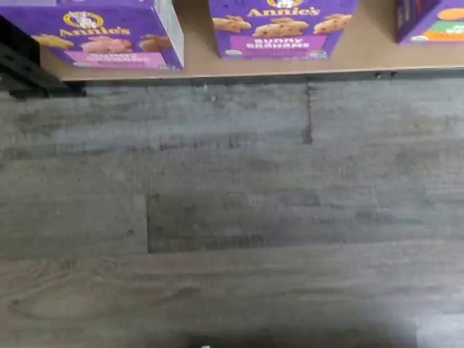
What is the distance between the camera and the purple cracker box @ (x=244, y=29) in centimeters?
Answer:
45.9 centimetres
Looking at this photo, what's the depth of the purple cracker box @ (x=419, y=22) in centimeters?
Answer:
48.4 centimetres
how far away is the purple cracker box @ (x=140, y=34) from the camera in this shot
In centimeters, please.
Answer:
42.7 centimetres
